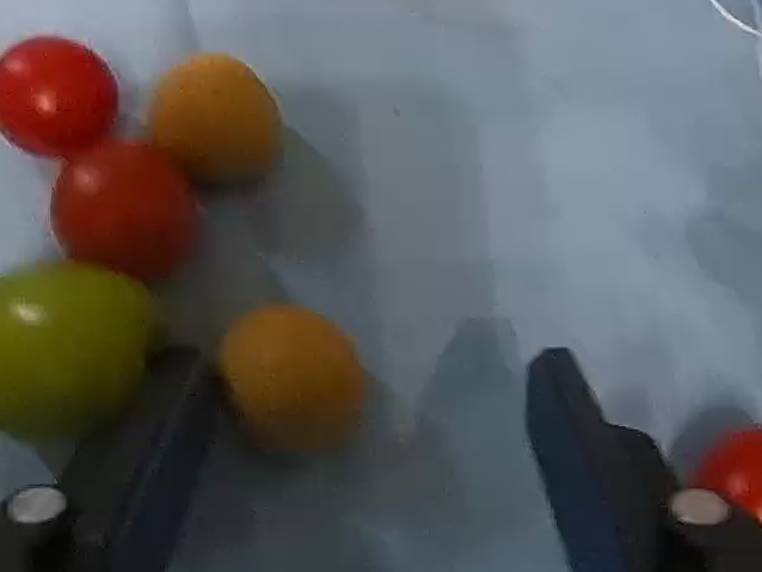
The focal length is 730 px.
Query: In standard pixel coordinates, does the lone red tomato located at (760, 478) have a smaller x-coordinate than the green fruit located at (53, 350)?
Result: no
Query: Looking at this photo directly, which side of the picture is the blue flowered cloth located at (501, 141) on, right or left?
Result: right
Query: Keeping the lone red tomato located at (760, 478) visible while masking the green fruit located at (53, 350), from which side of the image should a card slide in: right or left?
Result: left
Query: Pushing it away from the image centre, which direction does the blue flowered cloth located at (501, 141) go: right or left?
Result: right
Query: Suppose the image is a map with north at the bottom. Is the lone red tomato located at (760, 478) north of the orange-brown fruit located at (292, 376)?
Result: yes
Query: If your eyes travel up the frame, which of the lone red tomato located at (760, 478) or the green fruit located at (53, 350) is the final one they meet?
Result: the green fruit
